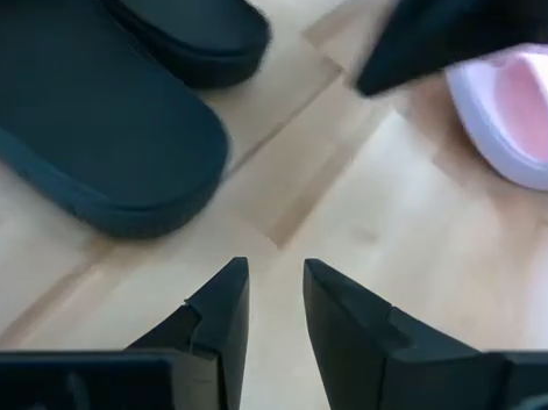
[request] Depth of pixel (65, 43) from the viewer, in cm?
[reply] 17.2 centimeters
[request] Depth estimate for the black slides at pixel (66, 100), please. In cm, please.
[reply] 15.7 centimeters
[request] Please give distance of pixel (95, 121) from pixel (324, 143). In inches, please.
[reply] 5.8 inches
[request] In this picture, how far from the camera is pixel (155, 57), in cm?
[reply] 19.5 centimeters
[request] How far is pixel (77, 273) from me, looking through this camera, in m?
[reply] 0.153 meters
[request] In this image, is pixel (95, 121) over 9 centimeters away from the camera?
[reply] yes
